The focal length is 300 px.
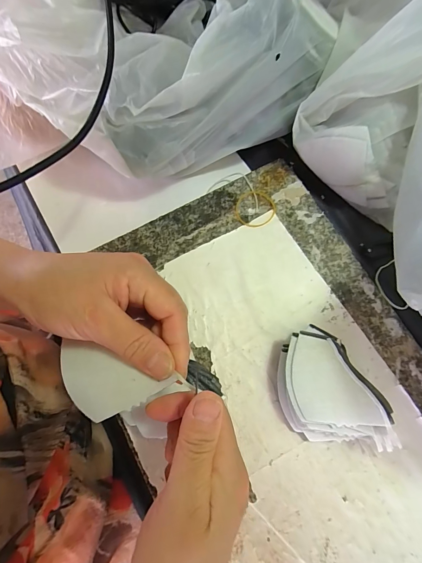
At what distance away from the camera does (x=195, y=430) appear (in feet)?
0.541

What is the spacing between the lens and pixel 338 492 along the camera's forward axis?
270mm

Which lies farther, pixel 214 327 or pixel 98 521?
pixel 98 521

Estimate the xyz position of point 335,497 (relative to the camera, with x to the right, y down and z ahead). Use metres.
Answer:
(0.113, 0.196, 0.269)

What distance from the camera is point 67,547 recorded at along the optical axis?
33.9cm

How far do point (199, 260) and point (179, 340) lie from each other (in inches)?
5.77

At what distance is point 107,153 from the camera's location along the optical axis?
0.302 meters

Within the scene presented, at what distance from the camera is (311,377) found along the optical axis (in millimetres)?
256

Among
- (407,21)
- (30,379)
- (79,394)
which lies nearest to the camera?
(79,394)

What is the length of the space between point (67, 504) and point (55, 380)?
0.127 m

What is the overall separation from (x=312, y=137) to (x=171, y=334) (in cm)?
25.1

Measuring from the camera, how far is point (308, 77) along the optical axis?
0.320m

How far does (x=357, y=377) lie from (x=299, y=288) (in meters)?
0.104

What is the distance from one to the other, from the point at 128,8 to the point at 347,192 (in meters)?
0.304

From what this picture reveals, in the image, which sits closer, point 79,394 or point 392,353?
point 79,394

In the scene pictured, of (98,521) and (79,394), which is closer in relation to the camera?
(79,394)

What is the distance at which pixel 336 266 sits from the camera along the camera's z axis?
32.7cm

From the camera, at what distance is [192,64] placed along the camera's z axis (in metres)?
0.261

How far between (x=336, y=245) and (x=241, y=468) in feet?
0.824

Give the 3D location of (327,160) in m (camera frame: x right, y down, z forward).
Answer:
(0.126, -0.131, 0.322)

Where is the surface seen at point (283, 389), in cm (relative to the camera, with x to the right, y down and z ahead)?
(6.7, 10.0, 27.6)

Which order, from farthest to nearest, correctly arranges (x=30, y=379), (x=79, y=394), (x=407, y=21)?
(x=30, y=379) > (x=407, y=21) > (x=79, y=394)

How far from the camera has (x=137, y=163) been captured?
0.310m
